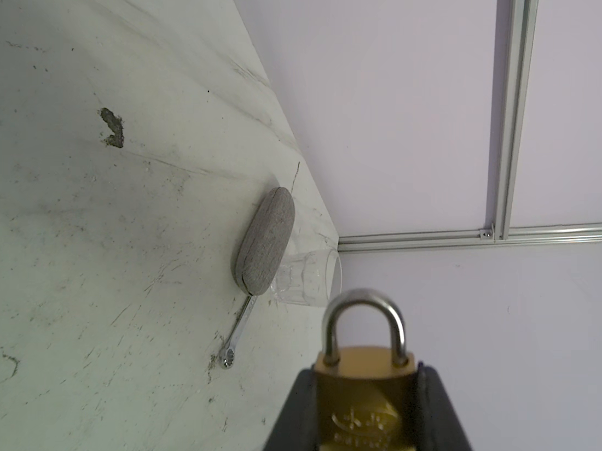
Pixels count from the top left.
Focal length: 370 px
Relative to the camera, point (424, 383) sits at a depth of 8.4 centimetres.
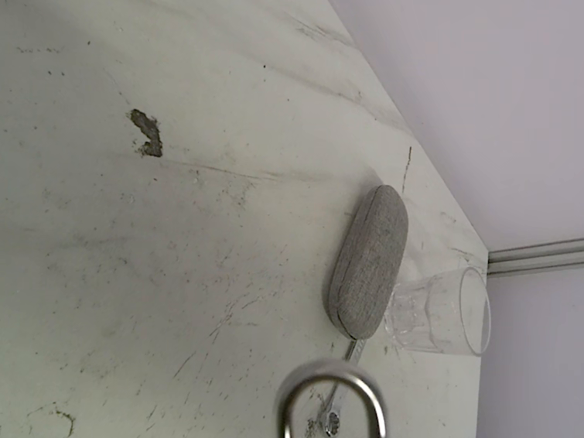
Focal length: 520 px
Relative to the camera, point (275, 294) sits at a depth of 42.4 centimetres.
